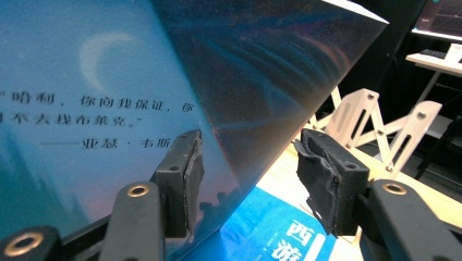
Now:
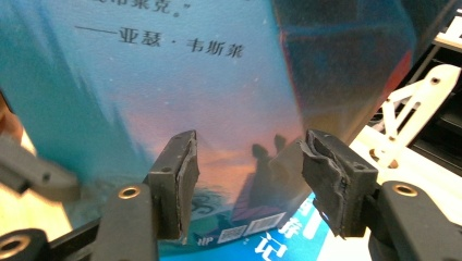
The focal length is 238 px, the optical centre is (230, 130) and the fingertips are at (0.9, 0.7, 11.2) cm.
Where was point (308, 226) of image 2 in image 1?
[308, 255]
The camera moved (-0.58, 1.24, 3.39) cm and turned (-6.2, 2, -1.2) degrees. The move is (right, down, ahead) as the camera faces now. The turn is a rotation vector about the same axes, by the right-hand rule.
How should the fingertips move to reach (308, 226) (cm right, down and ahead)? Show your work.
In image 1: (308, 255)
Lens distortion: small
With the camera's turn undone = (308, 255) rotated by (6.2, -2, 1.2) degrees = (293, 224)
Disparity in x = 293 - 308 = -15 px
Pixels from centre = 293 - 230 = 63 px
Depth = (focal length * move right - pixels from centre * move ahead) / disparity = (238 * (-0.58) - 63 * 3.39) / (-15) = (-138.04 - 213.57) / (-15) = -351.61 / (-15) = 23.4 cm
Right of the camera ~ 7.8 cm
Down from the camera ~ 9.6 cm
From the fingertips = (right, down, depth) - fingertips = (7.8, 9.6, 23.4) - (0.9, 0.7, 11.2) = (6.9, 8.9, 12.2) cm
Is that point where the fingertips would close? no
